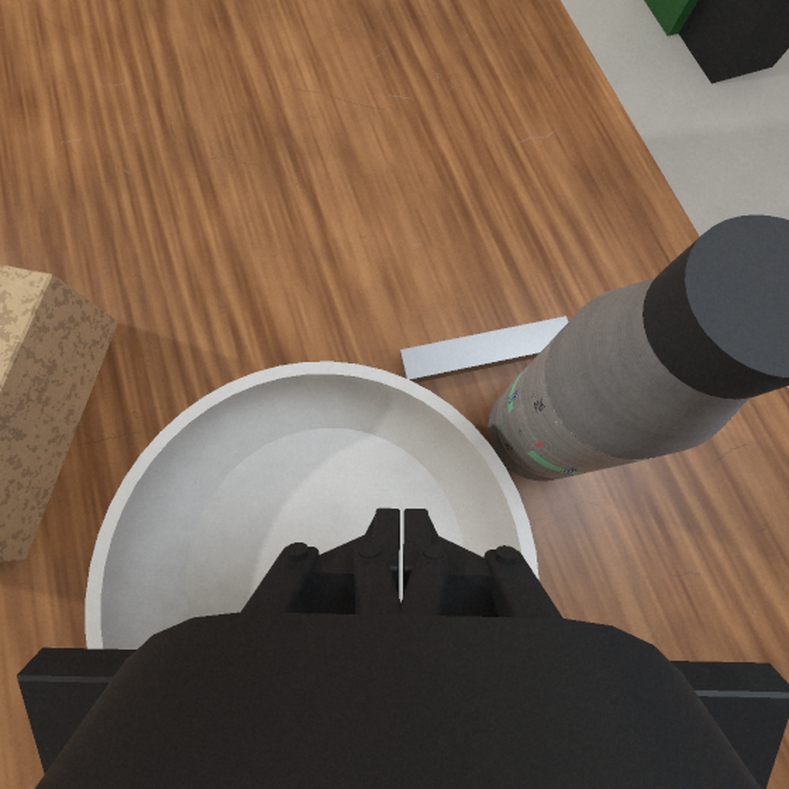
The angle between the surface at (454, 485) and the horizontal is 41 degrees.
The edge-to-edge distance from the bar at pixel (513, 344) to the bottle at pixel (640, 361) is 0.01 metres.
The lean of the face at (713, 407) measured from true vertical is 20 degrees.
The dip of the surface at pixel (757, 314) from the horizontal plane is 0 degrees.
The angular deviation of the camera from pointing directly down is 15 degrees.
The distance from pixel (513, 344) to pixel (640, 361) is 0.11 metres.
